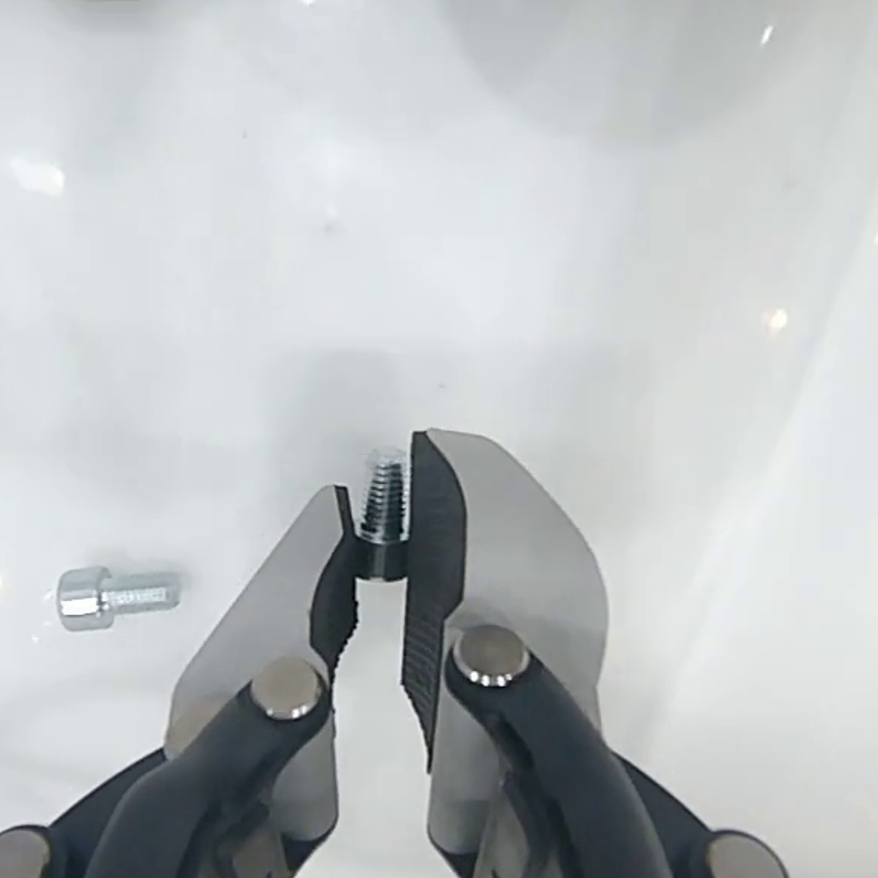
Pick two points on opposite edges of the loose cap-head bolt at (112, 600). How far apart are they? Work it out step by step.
Actual size ≈ 2.6 cm
Endpoints: (55, 600), (178, 600)
Size in the image = 178 − 55 = 123 px
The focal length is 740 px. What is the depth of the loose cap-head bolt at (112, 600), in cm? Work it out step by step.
Depth = focal length × actual size / size in the image = 740 × 2.6 / 123 = 15.6 cm
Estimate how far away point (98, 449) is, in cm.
14.2
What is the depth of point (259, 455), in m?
0.140
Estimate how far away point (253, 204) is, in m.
0.126
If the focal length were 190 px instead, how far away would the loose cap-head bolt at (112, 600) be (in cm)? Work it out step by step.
Depth = focal length × actual size / size in the image = 190 × 2.6 / 123 = 4.0 cm
